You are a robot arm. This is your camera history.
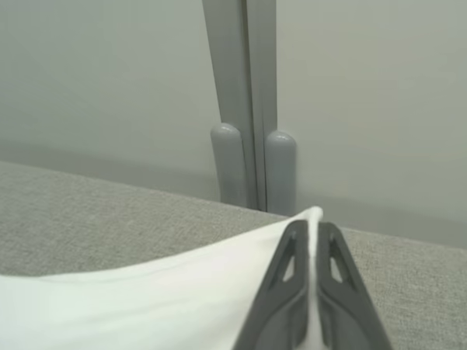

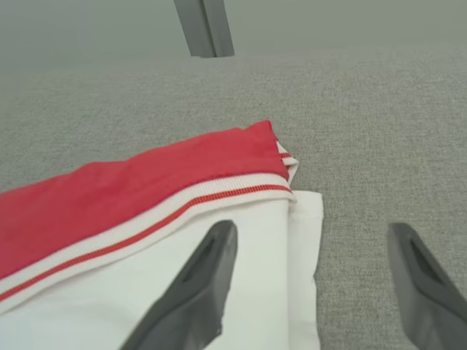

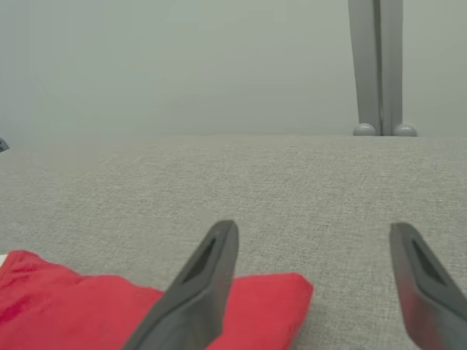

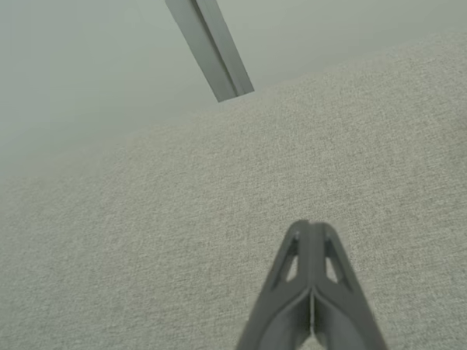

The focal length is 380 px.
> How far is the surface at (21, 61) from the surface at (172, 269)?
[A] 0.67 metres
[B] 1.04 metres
[A]
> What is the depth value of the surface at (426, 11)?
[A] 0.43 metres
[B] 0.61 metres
[B]
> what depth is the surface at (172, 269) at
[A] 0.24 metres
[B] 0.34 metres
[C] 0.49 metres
[A]
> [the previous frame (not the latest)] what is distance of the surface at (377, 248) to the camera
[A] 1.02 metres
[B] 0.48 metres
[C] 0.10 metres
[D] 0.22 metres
[D]
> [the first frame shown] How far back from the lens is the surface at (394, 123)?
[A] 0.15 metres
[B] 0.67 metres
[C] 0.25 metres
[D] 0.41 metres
[D]
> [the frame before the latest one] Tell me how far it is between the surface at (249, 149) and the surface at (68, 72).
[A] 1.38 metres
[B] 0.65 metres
[B]
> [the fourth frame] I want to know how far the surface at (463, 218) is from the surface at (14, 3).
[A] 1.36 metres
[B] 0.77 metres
[B]
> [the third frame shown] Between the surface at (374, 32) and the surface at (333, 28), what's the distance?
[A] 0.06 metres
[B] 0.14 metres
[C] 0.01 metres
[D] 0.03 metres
[A]
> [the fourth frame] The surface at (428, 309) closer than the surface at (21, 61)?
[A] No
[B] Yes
[B]
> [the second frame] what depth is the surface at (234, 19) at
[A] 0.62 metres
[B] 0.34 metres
[A]
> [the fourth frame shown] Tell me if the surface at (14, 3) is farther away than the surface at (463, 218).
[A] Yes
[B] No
[A]
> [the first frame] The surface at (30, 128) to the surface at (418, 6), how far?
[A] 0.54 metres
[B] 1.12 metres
[A]
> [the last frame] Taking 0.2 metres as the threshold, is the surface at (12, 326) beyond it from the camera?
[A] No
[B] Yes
[B]
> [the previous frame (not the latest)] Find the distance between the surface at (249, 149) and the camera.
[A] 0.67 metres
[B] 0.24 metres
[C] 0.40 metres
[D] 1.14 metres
[C]
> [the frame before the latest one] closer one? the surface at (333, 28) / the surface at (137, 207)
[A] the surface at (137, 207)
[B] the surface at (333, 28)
[A]
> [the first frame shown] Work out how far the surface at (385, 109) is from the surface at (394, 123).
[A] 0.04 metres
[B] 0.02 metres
[B]
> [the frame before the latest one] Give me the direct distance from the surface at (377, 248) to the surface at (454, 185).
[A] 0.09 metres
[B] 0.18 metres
[A]
